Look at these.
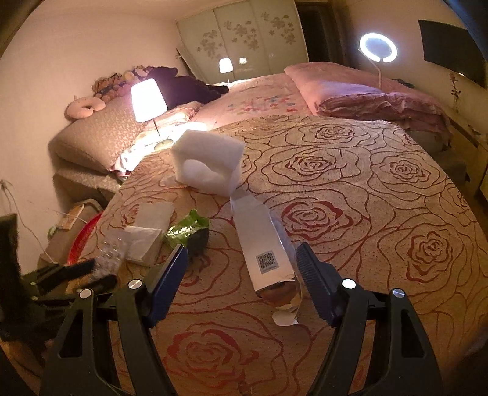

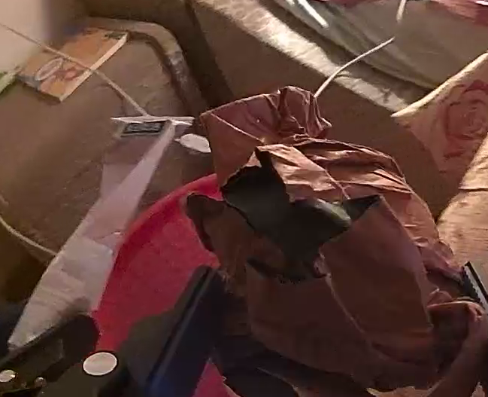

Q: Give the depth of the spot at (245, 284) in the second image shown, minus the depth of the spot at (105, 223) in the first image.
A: -5.9 inches
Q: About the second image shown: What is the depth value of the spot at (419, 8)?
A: 22.7 inches
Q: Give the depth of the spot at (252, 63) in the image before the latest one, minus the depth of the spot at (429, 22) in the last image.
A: 86.9 inches
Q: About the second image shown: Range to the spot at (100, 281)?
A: 7.3 inches
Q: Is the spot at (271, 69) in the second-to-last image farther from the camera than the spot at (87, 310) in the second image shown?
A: yes
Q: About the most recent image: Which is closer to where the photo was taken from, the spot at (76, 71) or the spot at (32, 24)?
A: the spot at (76, 71)
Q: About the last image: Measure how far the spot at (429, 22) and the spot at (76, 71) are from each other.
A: 24.4 inches
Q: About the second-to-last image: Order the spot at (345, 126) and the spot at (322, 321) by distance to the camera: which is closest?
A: the spot at (322, 321)
